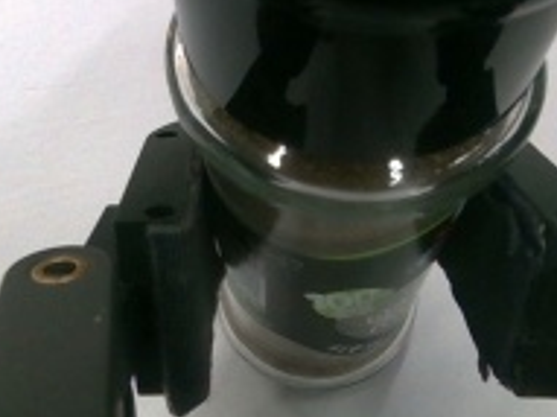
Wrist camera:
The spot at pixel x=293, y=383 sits 12.5 centimetres from the camera.
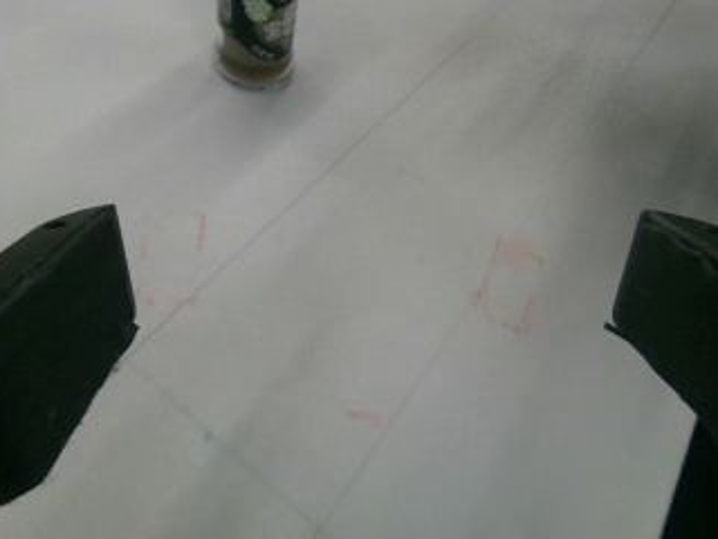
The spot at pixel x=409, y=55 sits 28.9 centimetres from the camera.
